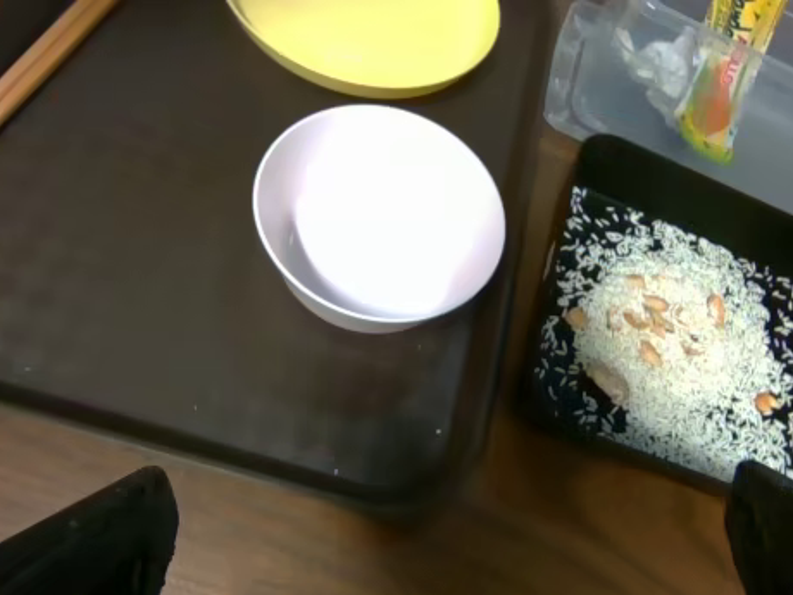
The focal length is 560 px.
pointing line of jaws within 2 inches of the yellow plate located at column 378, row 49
No
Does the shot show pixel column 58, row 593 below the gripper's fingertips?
Yes
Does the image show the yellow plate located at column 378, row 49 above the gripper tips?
Yes
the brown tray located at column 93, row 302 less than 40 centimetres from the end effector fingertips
Yes
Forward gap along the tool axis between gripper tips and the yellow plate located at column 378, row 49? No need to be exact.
33 centimetres
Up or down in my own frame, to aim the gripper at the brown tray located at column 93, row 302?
Down
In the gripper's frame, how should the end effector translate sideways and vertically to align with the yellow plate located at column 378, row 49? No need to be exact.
Left: 4 centimetres and up: 7 centimetres
